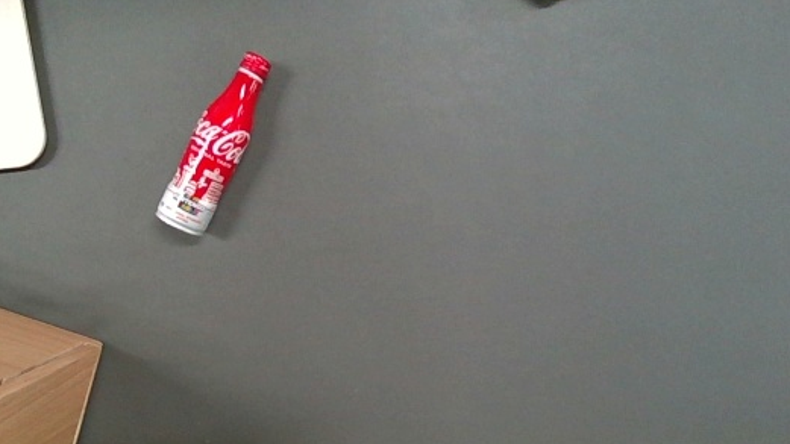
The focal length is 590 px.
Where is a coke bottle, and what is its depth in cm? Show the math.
Pixel: (222, 135)
Endpoints: (176, 226), (261, 56)
Apparent span = √((261 - 176)² + (226 - 56)²) = 190 px
Actual span ≈ 18.5 cm
Distance = focal length · actual span / apparent span = 590 · 18.5 / 190 = 57.4 cm
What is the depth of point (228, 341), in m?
0.635
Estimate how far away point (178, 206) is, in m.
0.575
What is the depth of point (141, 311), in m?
0.632
